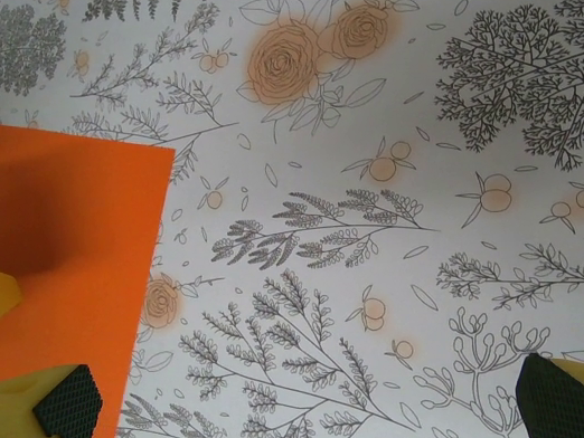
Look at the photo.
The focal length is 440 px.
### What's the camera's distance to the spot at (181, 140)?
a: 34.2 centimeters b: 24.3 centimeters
b

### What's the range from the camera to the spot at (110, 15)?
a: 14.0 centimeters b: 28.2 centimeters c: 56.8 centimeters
b

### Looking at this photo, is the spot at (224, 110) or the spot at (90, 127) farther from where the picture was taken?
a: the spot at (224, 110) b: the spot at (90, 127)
b

